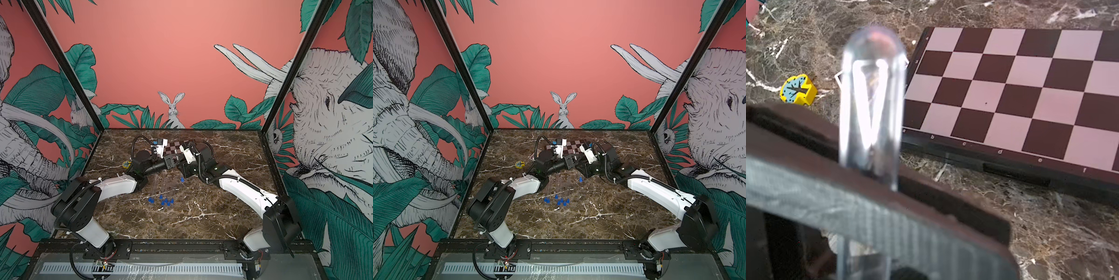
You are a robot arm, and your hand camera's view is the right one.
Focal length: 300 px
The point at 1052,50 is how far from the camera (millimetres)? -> 340 millimetres
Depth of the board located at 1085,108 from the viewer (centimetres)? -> 30.4 centimetres
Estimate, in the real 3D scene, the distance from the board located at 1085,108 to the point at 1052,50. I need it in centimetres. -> 6.7 centimetres
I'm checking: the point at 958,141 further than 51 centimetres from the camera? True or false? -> false
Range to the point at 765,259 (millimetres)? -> 66 millimetres
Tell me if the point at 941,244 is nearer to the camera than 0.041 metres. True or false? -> false
